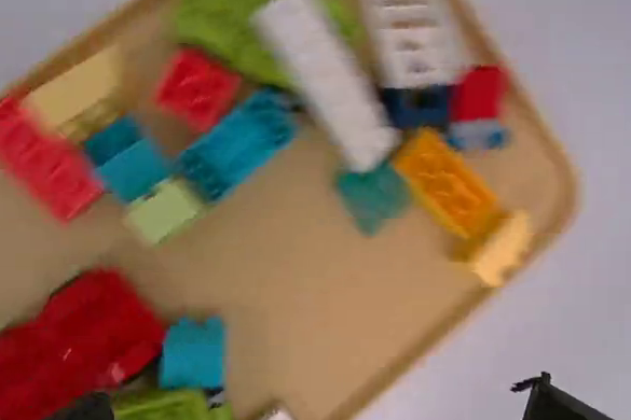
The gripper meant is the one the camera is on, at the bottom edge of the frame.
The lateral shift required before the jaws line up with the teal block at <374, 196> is 3.4 cm right.
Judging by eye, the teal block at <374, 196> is 25.6 cm from the camera.
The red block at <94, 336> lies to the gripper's left.
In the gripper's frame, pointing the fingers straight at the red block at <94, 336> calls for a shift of 11.8 cm left and 6.1 cm down.
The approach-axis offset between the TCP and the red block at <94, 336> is 10.9 cm.
